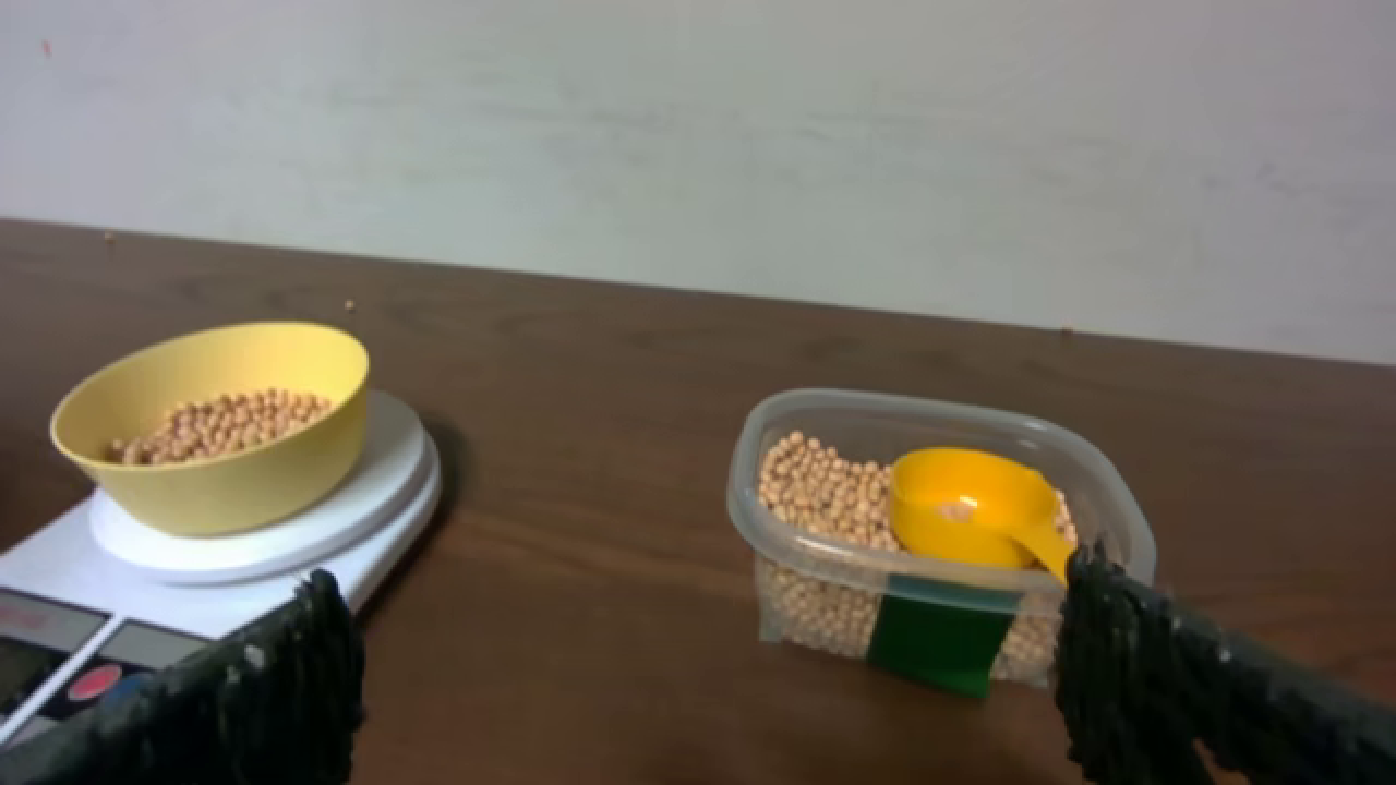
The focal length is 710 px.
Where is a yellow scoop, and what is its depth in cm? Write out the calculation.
Location: (971, 500)
Opposite edges: (891, 492), (1052, 521)
Size in pixels = sqrt((1052 - 891)**2 + (521 - 492)**2) = 164 px
Real size ~ 6.2 cm
Depth = focal length * real size / size in pixels = 710 * 6.2 / 164 = 26.8 cm
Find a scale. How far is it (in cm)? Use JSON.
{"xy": [123, 592], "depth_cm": 28.8}
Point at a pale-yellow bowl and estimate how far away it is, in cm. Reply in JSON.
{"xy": [225, 493], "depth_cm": 27.0}
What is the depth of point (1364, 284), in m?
0.533
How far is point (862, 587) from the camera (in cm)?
25.3
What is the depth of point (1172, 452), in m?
0.438
